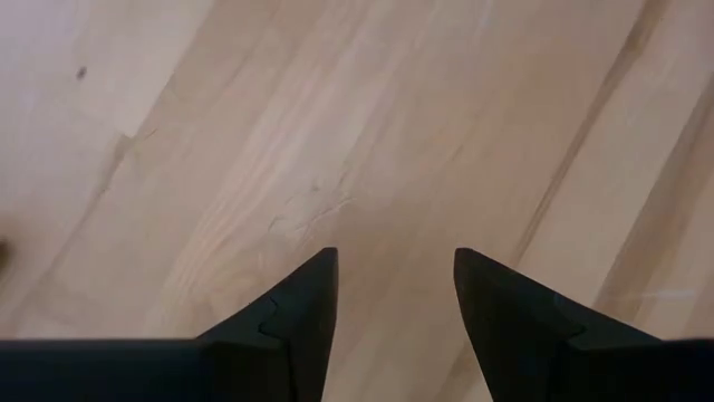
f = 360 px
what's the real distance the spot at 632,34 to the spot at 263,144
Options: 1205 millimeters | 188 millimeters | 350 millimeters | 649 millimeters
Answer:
188 millimeters
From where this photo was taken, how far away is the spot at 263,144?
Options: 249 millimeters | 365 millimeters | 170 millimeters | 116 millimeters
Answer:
170 millimeters
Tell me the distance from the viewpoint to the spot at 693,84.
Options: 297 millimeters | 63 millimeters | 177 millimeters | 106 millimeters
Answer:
177 millimeters
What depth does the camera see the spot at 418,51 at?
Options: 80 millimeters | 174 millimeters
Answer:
174 millimeters
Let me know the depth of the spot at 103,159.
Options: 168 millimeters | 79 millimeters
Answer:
168 millimeters
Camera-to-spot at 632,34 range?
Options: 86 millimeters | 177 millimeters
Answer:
177 millimeters
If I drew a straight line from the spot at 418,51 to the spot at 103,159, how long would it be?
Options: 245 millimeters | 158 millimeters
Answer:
158 millimeters
